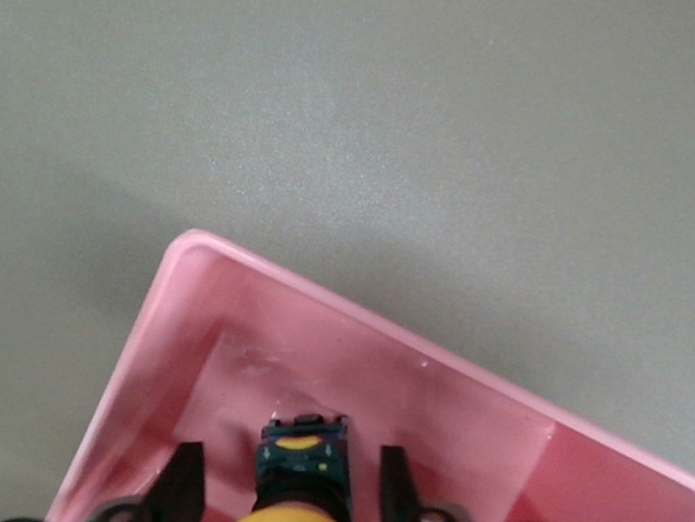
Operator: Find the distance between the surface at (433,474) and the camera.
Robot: About 194 mm from the camera.
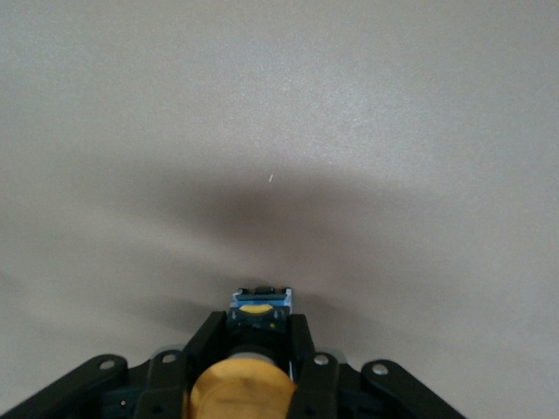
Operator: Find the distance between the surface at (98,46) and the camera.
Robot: About 169 mm from the camera.
